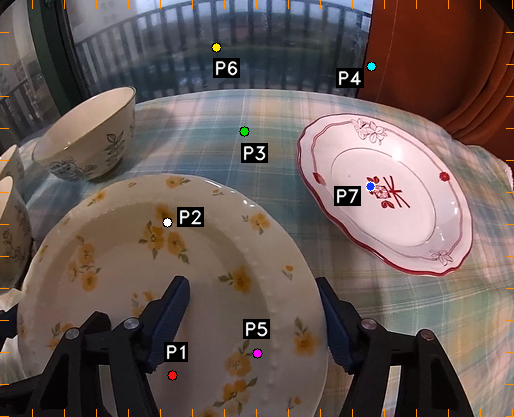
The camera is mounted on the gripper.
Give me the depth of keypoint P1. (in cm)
Depth: 8.5 cm.
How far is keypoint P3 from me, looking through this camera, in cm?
Maybe 22.2 cm.
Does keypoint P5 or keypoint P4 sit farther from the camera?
keypoint P4
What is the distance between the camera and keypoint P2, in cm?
It's 12.7 cm away.
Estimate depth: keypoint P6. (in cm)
36.3 cm, roughly.
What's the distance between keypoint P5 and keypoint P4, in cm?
Roughly 37.7 cm in a straight line.
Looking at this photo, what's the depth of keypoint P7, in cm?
About 17.2 cm from the camera.
